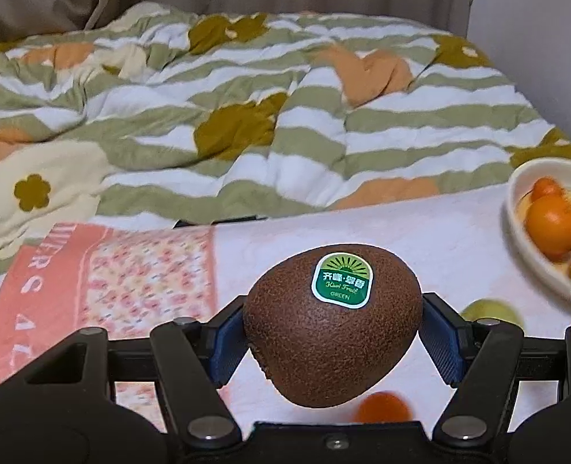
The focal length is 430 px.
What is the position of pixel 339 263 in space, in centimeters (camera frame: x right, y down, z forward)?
(1.6, 0.9, 12.8)

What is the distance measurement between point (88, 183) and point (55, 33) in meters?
0.773

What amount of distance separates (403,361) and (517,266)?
14.9 centimetres

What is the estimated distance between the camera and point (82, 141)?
686mm

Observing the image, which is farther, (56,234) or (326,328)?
(56,234)

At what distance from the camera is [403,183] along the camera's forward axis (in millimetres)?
637

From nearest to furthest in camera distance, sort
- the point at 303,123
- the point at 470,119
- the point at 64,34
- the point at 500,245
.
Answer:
the point at 500,245, the point at 303,123, the point at 470,119, the point at 64,34

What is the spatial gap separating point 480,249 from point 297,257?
11.09 inches

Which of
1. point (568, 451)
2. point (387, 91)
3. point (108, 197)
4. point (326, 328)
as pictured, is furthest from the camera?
point (387, 91)

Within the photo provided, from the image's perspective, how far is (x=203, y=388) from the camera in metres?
0.078

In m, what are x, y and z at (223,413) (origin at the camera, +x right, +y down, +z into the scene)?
(-0.011, 0.032, 0.070)

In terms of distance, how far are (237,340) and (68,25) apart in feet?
4.437

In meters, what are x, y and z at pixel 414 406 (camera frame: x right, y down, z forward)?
(0.084, 0.120, 0.266)

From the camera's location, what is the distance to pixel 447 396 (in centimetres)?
27.0

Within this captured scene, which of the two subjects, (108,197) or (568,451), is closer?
(568,451)

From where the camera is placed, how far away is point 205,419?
2.66 inches

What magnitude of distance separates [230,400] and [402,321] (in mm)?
185

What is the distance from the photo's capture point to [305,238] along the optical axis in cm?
36.8

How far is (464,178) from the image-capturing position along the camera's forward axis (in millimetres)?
633

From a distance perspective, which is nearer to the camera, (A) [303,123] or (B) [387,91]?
(A) [303,123]

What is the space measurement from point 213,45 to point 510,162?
0.767 metres

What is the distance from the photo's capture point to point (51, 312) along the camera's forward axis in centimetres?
30.2

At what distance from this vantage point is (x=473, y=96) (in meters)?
0.873
